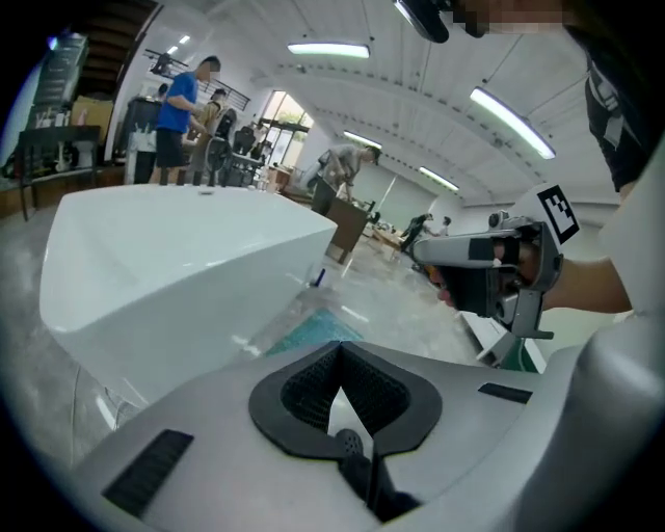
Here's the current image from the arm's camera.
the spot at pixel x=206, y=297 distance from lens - 30.8 cm
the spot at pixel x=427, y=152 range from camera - 310.2 cm
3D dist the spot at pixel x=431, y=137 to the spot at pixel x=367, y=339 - 394.5 cm
